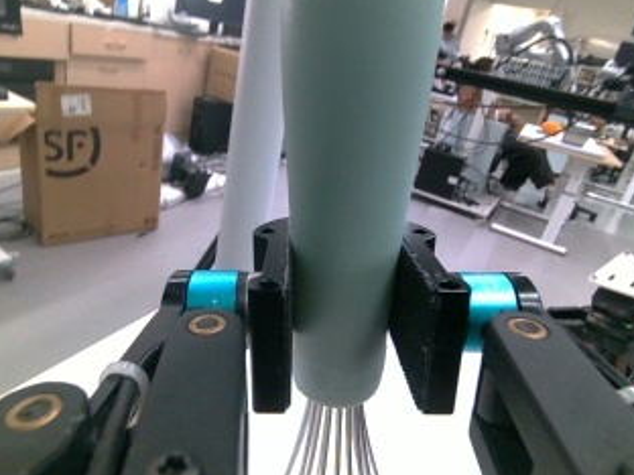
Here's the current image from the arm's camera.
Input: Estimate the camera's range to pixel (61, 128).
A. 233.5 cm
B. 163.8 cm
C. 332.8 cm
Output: B
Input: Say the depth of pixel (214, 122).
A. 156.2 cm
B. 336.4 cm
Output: B
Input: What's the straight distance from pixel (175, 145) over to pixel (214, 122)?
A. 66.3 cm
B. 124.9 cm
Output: A
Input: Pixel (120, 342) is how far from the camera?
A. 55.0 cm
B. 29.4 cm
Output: A
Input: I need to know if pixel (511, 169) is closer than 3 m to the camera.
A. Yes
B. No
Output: B
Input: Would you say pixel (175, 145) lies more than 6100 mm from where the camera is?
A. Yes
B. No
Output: B
